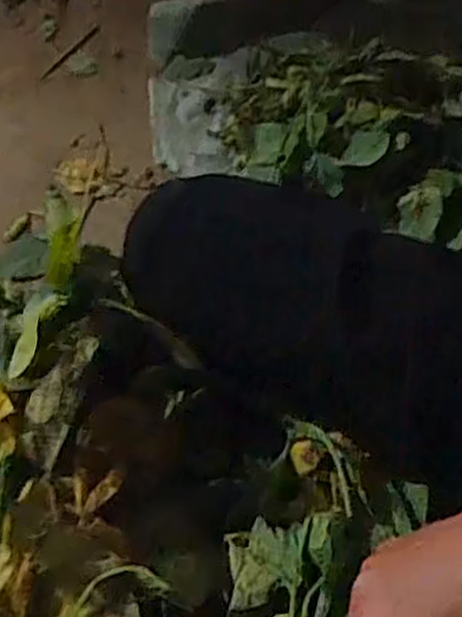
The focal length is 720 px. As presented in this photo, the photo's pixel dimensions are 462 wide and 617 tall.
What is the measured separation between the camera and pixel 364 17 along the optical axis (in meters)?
1.17

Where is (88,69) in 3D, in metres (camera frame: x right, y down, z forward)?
(-0.227, -0.384, 1.160)

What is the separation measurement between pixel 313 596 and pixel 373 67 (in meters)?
0.79

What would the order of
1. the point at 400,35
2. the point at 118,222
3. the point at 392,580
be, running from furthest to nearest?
the point at 400,35
the point at 118,222
the point at 392,580

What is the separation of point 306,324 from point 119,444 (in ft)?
0.48

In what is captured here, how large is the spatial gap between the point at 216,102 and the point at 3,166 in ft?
1.10

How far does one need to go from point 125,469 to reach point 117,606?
8.9cm

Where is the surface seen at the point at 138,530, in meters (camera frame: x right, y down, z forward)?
(-0.057, 0.138, 0.461)

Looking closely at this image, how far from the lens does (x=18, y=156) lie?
1.10 m

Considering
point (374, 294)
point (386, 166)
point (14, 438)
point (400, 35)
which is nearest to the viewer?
point (14, 438)

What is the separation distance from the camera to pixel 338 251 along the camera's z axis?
481 mm

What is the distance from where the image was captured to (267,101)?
1.04 metres

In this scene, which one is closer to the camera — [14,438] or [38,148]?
[14,438]

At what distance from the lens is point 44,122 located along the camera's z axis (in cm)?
113.6

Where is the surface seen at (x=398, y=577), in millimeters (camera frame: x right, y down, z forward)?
(77, 123, 333)

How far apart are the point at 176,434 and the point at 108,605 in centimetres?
11.5

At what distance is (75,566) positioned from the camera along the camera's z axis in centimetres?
40.8

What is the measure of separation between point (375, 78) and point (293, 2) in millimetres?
252

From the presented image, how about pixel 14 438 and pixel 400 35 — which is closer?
pixel 14 438

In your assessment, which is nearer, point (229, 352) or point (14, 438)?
point (14, 438)

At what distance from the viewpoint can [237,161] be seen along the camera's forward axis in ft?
3.44

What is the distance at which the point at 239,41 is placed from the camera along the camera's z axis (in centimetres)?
113.7

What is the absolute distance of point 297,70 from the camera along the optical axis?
103.2cm
